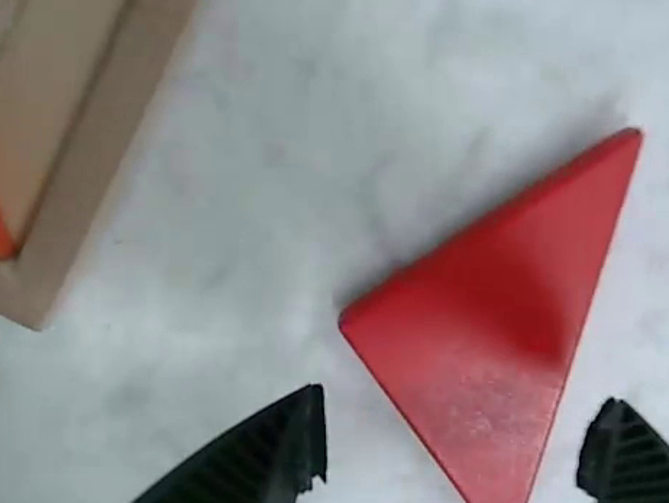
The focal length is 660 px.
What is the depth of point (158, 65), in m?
0.134
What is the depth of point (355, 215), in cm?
14.5
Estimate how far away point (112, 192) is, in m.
0.141
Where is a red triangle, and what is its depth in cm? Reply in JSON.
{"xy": [493, 357], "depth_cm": 15.0}
